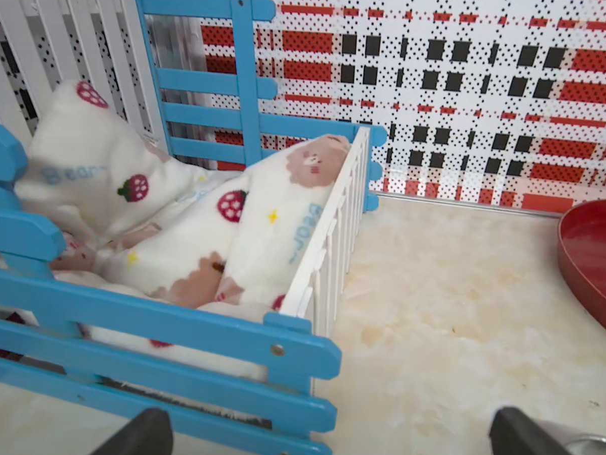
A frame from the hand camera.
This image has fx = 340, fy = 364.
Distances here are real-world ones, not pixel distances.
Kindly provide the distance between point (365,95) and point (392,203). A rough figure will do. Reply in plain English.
Estimated: 14 centimeters.
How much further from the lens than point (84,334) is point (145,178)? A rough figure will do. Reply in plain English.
My estimate is 15 centimeters.
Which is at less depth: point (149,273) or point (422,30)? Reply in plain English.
Point (149,273) is closest.
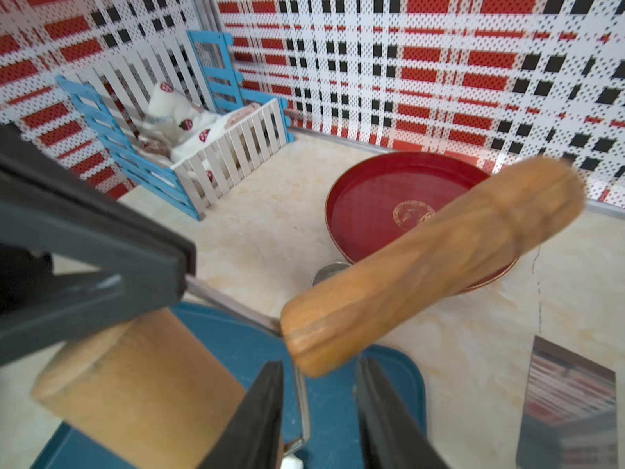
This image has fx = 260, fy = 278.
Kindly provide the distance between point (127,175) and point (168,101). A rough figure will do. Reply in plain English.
Estimated: 19 centimeters.
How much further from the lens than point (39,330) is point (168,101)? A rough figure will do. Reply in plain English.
My estimate is 53 centimeters.
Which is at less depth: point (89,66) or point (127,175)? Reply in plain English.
Point (89,66) is closest.
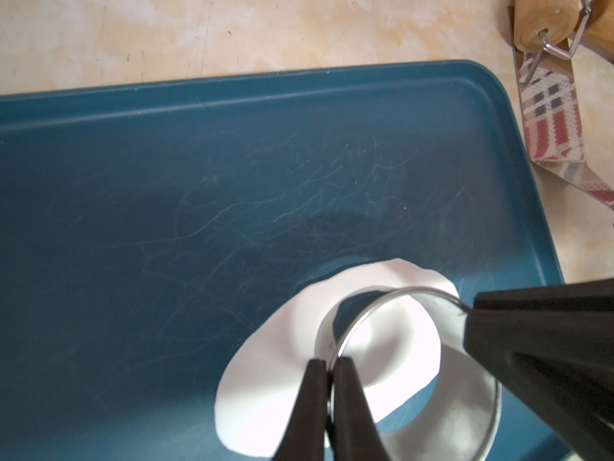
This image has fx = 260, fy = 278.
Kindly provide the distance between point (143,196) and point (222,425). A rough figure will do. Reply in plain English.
Estimated: 11 centimeters.
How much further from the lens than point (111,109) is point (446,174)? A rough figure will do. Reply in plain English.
My estimate is 4 centimeters.
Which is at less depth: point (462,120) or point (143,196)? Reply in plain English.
Point (143,196) is closest.
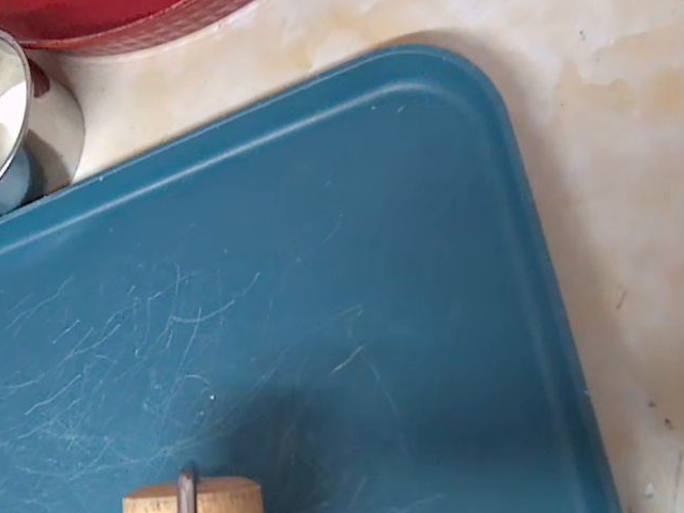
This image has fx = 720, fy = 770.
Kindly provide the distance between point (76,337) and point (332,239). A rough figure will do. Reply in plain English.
Estimated: 11 centimeters.
